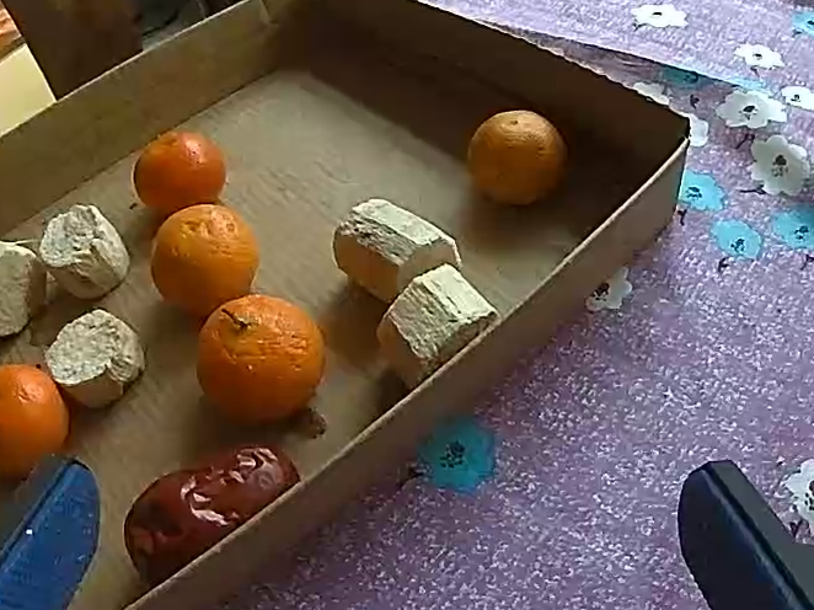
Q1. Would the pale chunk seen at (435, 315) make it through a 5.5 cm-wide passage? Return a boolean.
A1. True

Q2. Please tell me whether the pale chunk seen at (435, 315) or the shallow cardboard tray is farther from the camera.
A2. The shallow cardboard tray, I'd say.

